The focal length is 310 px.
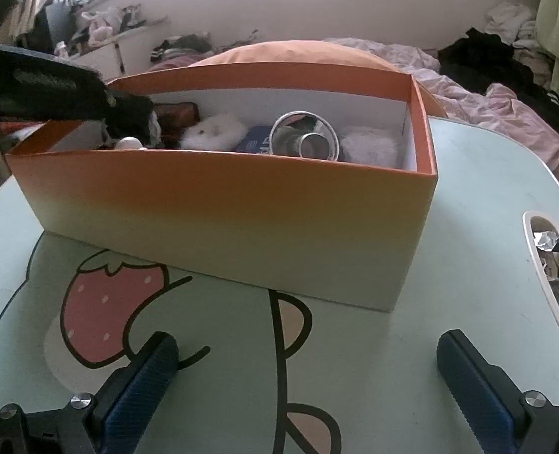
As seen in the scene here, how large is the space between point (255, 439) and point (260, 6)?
1.577 metres

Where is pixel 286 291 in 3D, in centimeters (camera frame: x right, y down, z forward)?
(0.3, 2.8, 13.3)

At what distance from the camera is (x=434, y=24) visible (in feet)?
3.280

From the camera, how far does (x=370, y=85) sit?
18.1 cm

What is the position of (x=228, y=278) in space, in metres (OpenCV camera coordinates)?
(-0.024, 0.023, 0.139)

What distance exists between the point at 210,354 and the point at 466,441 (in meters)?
0.106

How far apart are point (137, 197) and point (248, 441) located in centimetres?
10.3

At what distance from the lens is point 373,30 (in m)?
1.127

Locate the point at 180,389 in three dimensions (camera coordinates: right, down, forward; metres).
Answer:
(-0.040, 0.063, 0.104)

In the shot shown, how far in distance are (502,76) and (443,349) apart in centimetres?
109.7

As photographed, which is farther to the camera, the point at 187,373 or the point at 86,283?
the point at 86,283

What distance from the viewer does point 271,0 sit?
1.159 meters

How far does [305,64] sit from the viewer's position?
184mm

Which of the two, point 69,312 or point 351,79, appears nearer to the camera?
point 69,312

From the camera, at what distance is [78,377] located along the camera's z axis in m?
0.107

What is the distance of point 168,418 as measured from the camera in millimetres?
95

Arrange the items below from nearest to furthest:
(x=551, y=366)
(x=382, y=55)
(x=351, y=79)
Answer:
(x=551, y=366), (x=351, y=79), (x=382, y=55)

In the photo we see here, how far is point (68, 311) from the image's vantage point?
0.440 feet

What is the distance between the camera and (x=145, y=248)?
14.5cm

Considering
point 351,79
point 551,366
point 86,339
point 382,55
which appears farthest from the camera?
point 382,55

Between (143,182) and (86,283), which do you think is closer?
(143,182)

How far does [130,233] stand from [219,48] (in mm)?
1540

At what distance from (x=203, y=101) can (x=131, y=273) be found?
0.140m
